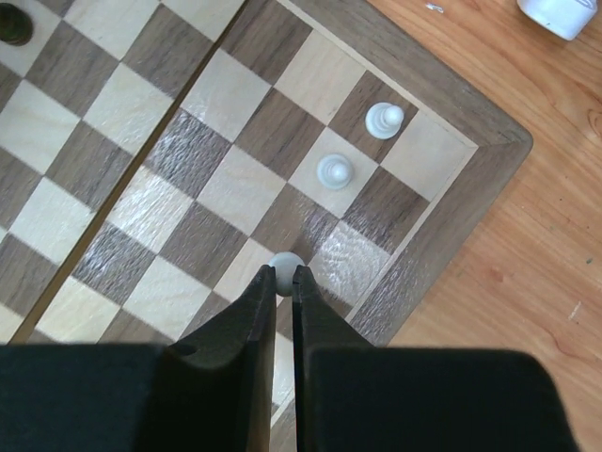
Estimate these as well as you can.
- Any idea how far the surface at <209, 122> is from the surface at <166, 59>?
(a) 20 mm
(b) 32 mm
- b
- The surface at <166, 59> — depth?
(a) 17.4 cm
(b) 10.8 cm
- a
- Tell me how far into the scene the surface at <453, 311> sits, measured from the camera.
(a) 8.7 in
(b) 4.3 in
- a
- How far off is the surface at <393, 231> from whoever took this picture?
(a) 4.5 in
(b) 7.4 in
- b
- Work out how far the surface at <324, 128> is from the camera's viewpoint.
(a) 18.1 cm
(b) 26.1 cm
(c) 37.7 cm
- a
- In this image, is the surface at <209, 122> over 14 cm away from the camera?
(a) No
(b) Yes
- b
